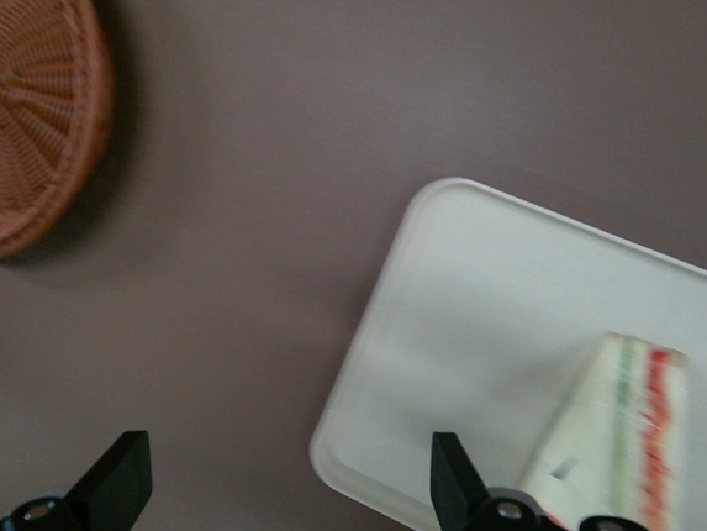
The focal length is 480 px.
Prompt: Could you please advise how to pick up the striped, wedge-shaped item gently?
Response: Grip it lightly by its opposite sides so that it isn't squashed.

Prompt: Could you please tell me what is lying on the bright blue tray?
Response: The tray is actually white, and a wedge-shaped item with green and red stripes is lying on it.

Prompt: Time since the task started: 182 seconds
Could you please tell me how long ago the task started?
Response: 182 seconds ago

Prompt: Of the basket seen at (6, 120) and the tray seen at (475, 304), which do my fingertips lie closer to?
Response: The tray

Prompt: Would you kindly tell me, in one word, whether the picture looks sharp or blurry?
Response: Blurry

